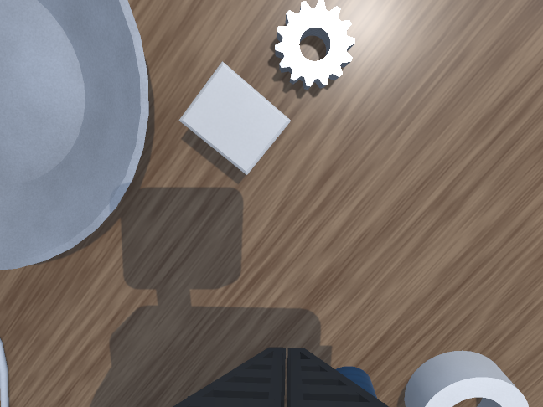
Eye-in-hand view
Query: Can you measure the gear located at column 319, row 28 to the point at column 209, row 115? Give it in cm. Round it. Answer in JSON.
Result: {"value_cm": 5}
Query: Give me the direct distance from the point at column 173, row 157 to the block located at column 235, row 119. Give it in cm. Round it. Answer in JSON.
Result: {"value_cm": 4}
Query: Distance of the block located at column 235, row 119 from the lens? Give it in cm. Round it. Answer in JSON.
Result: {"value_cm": 12}
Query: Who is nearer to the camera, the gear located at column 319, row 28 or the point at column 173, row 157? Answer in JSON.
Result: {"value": "gear located at column 319, row 28"}
